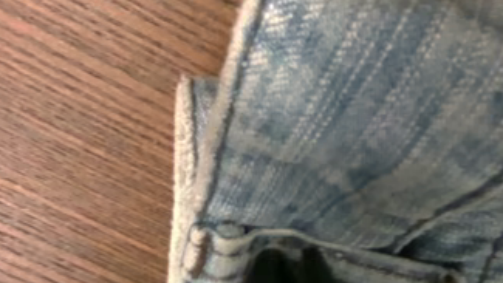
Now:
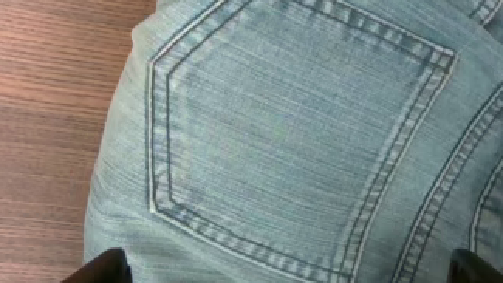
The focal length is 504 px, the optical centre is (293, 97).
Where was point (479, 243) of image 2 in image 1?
out of view
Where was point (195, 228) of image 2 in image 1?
out of view
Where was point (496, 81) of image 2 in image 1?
out of view
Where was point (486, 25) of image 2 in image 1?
out of view
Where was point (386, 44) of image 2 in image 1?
out of view
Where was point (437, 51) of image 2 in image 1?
out of view
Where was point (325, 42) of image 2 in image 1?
out of view
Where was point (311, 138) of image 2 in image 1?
out of view
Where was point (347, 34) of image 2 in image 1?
out of view
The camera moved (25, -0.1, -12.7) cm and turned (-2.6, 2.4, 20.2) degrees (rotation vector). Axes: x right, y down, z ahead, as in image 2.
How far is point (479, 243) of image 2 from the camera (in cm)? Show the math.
In image 1: out of view, so can't triangulate
Estimated depth ≈ 30.4 cm
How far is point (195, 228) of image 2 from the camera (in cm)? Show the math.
In image 1: out of view, so can't triangulate
Estimated depth ≈ 27.3 cm
